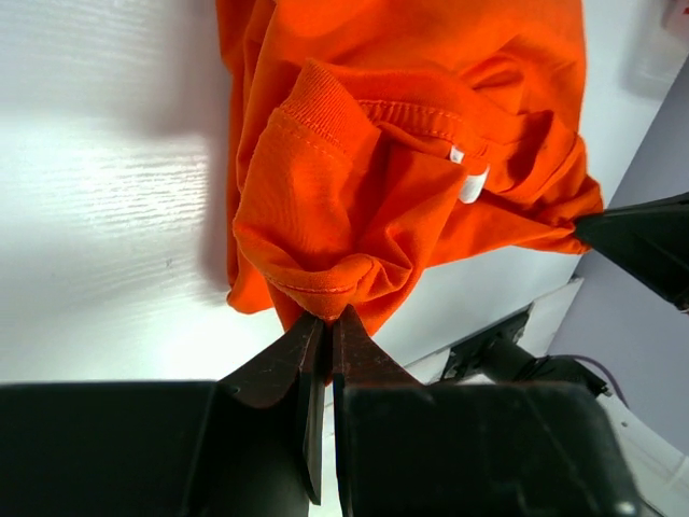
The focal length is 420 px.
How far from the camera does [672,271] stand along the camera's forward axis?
0.27 meters

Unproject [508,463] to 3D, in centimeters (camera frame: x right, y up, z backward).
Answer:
(1.1, -1.4, -3.0)

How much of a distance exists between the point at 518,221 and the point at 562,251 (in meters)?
0.05

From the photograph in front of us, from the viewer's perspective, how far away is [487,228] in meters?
0.28

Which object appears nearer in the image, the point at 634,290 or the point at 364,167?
the point at 364,167

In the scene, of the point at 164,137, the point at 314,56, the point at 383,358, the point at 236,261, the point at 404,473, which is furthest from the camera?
the point at 236,261

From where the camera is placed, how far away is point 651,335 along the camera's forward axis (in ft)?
2.33

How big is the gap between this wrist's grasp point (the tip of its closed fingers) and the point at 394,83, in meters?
0.10

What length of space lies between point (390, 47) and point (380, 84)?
1.6 centimetres

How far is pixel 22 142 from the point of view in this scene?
15.4 centimetres

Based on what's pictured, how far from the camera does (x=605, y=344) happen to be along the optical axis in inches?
30.24

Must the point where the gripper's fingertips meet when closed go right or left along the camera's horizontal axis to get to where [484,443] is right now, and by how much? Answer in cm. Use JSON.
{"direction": "right", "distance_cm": 1.6}

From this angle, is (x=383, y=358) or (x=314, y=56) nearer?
(x=383, y=358)

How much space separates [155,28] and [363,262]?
0.12 metres

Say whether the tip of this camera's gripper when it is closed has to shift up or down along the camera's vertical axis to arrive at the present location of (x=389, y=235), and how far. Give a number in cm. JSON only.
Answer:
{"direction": "up", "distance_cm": 2.7}

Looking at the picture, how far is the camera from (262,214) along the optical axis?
5.44 inches

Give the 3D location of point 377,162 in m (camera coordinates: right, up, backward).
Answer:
(0.013, 0.043, -0.178)

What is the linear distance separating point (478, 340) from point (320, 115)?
1.594 feet

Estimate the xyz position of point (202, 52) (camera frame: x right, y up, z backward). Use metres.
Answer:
(-0.062, 0.091, -0.179)

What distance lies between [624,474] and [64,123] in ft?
0.64

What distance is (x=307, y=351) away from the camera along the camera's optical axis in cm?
9.7

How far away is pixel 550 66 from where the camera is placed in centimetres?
22.9

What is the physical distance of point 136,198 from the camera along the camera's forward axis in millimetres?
191

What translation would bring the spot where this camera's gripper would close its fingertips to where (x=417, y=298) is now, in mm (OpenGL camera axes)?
(73, -17, -259)

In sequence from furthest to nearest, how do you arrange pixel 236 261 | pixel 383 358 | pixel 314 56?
pixel 236 261 > pixel 314 56 > pixel 383 358

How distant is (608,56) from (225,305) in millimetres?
437

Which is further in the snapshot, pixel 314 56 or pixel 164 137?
pixel 164 137
